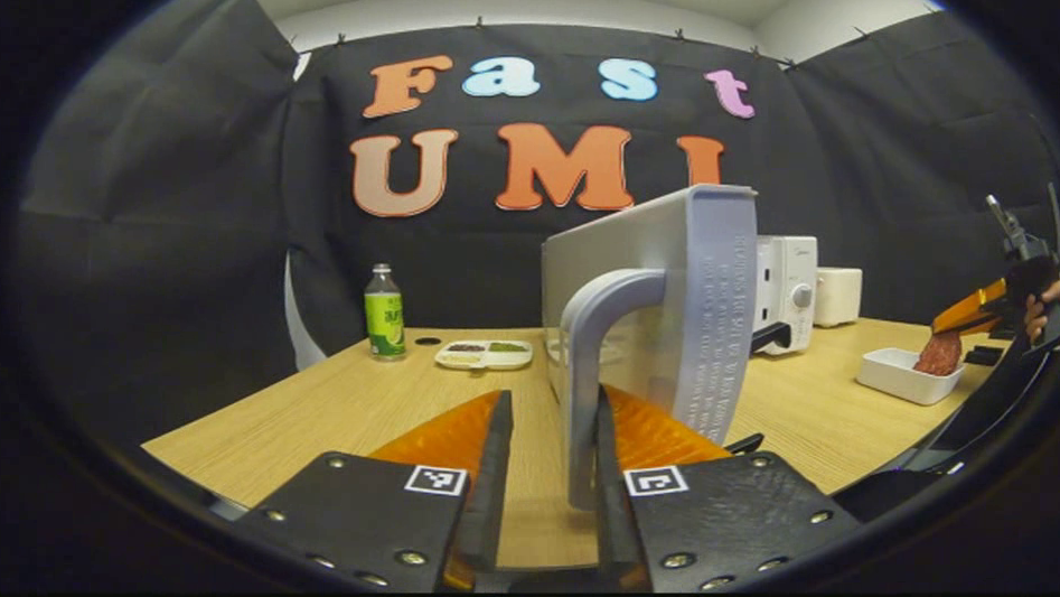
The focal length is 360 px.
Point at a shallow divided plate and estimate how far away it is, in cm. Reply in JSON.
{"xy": [484, 355], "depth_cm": 60.1}
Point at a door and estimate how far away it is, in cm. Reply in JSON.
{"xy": [667, 295], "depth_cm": 12.6}
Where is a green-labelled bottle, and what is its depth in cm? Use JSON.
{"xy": [384, 311], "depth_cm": 55.0}
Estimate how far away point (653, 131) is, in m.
0.907
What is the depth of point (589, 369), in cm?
11.9
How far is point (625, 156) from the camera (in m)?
0.913
